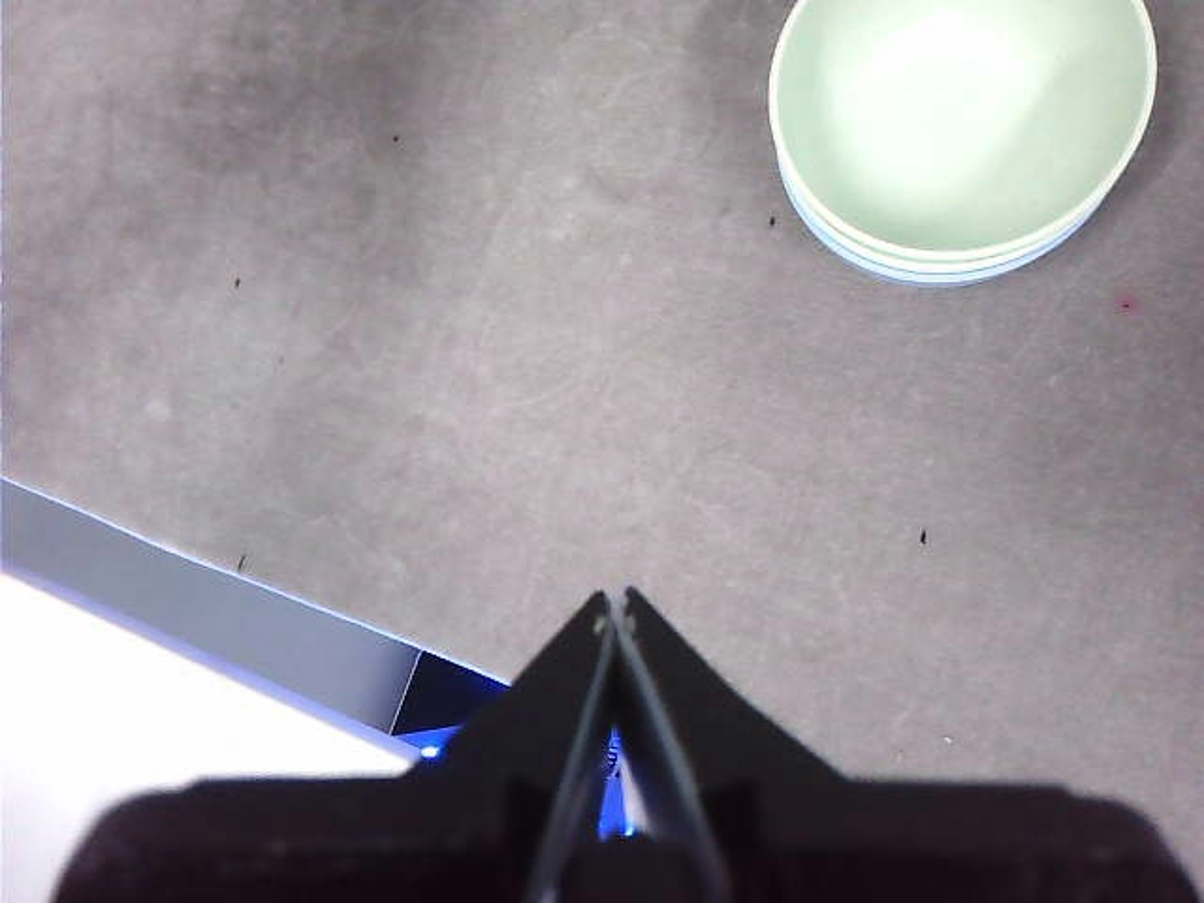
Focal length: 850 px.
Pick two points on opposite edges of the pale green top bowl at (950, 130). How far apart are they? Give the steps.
True span: about 12.9 cm
Edge pixels: (774, 130), (1142, 130)
Apparent span = 1142 - 774 = 368 px
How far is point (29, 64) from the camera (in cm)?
53.9
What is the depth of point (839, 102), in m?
0.394
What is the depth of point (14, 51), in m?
0.543
